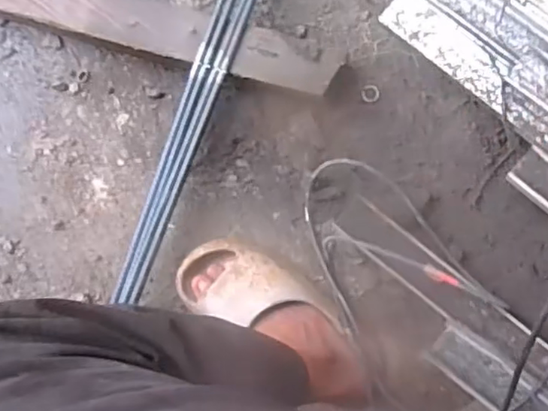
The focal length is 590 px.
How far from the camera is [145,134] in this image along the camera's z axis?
0.849 m

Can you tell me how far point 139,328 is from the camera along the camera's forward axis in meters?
0.379

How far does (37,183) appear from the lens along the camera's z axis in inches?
35.81

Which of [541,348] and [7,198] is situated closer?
[541,348]

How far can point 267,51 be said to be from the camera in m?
0.767

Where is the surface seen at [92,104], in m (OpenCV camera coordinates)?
(-0.257, -0.145, 0.889)

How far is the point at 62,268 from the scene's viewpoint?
2.883ft

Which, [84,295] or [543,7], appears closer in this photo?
[543,7]

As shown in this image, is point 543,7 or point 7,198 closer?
point 543,7

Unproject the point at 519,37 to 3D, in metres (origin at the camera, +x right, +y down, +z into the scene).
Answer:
(0.290, -0.197, 0.677)

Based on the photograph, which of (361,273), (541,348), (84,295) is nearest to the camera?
(541,348)

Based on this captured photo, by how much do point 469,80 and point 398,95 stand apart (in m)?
0.107

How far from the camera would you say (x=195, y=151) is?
77.8cm

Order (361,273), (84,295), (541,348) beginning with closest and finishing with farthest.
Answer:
(541,348), (361,273), (84,295)

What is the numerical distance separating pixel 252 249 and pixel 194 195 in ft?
0.392

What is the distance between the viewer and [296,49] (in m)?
0.769

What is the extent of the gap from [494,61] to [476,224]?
199 mm

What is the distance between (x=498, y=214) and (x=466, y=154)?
8.7cm

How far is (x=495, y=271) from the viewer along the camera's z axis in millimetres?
704

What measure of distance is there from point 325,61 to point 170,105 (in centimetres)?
22.6

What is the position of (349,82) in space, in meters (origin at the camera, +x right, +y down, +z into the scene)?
(0.104, -0.163, 0.784)

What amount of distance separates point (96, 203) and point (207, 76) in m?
0.247

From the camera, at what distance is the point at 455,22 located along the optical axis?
708 mm
